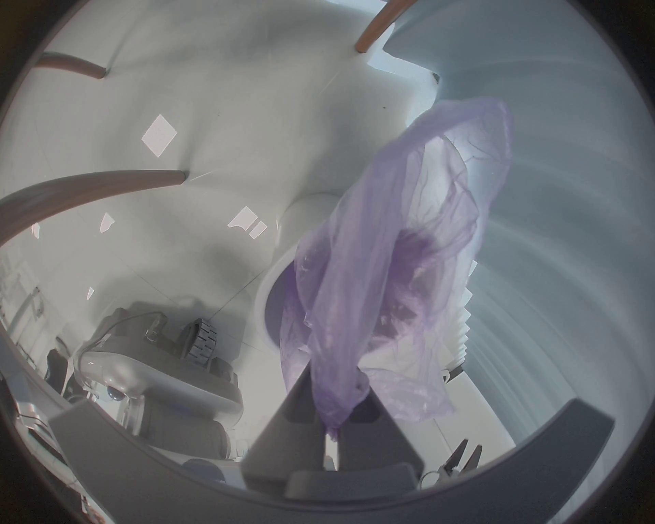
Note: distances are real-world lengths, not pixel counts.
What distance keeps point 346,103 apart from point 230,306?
0.529 metres

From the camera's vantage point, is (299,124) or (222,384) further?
(222,384)

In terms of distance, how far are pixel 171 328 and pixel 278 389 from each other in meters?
0.577

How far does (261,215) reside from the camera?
0.333m

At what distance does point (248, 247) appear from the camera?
1.167 feet

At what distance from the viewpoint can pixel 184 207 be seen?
0.927 feet

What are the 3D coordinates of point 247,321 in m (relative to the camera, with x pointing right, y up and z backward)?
(-0.225, -0.167, -0.459)

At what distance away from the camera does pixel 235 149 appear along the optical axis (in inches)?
10.27

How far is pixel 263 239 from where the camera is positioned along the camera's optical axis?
14.06 inches

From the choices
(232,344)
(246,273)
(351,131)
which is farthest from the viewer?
(232,344)

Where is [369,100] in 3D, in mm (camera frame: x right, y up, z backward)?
(81, 309, -261)

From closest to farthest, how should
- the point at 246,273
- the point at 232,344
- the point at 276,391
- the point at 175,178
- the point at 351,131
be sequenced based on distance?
the point at 175,178
the point at 351,131
the point at 246,273
the point at 232,344
the point at 276,391

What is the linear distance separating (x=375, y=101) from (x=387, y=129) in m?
0.060

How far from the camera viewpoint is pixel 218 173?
10.75 inches

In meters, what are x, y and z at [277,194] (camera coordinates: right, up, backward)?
(-0.096, 0.130, -0.321)

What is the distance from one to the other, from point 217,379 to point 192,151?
494 mm

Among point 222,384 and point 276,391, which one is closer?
point 222,384

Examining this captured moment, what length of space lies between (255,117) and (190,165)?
0.146 metres

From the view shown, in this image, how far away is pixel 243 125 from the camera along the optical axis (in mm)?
244

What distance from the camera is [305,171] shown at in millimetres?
311

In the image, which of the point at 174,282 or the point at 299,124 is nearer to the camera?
the point at 299,124

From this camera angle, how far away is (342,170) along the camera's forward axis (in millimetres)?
324

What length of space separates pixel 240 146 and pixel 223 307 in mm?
384
